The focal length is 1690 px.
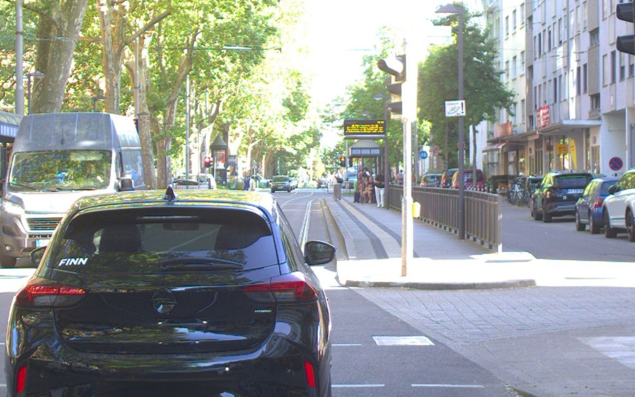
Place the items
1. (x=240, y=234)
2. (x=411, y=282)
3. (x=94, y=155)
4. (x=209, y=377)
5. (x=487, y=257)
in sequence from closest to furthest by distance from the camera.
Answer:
1. (x=209, y=377)
2. (x=240, y=234)
3. (x=411, y=282)
4. (x=487, y=257)
5. (x=94, y=155)

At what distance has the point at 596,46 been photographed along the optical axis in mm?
76898

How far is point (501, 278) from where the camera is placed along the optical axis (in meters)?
22.6

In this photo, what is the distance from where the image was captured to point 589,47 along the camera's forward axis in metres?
79.8

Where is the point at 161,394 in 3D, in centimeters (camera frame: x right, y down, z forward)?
(-74, 93, 804)

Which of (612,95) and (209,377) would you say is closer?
(209,377)

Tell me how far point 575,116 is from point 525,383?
206 ft

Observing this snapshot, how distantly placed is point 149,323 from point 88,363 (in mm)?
361

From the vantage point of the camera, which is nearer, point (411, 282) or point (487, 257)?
point (411, 282)

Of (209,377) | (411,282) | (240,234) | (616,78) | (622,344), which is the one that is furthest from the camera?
(616,78)

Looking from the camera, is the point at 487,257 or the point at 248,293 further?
the point at 487,257

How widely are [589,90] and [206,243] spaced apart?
241 ft

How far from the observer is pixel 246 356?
809 centimetres

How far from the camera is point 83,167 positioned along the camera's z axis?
33.9m

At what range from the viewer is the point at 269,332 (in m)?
8.15

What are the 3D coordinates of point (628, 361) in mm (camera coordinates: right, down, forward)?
(2504, 1299, 13687)

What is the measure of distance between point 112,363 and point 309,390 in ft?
3.16

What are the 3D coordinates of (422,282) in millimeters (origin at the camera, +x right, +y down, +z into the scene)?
(1368, 1092, 22103)

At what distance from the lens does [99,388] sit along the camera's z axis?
27.3 feet

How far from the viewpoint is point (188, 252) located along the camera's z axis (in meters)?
8.26

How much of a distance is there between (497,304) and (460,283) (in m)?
2.44

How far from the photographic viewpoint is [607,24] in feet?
241

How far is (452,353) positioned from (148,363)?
22.2 feet
